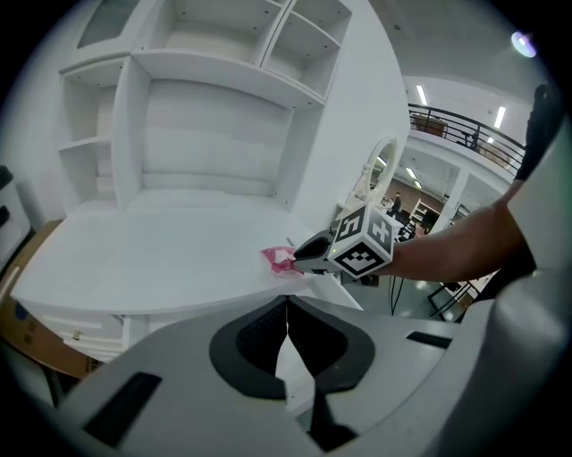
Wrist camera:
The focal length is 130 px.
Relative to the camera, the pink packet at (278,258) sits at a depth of 32.2 cm.
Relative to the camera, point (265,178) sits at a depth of 75.2 cm.
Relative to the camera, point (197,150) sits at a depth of 50.6 cm.
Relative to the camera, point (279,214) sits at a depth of 61.4 cm.
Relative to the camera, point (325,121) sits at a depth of 70.4 cm.
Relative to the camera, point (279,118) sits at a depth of 58.9 cm.
